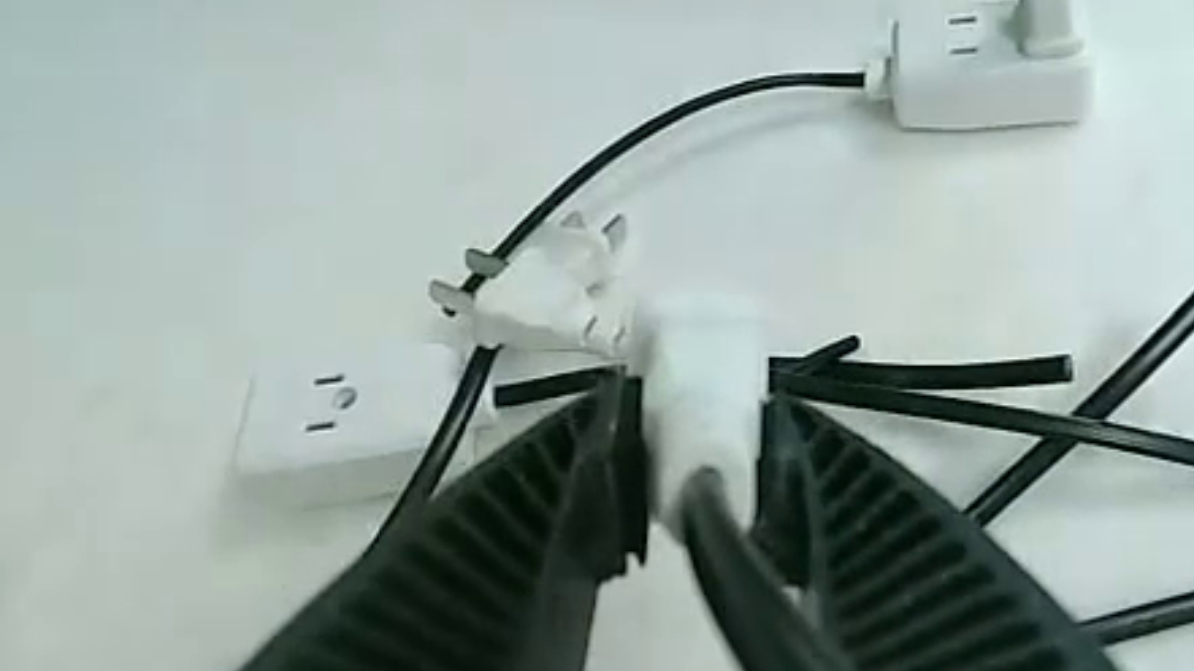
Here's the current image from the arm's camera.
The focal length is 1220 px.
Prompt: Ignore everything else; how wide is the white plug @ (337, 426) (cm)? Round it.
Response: Approx. 3 centimeters.

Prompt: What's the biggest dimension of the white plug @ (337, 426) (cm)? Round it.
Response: Approx. 5 centimeters.

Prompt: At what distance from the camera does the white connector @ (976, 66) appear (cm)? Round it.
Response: Approx. 29 centimeters.

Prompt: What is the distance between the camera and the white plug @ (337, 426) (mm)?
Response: Approx. 257 millimeters.

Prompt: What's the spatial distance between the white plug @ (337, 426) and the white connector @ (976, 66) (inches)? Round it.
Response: Approx. 7 inches.

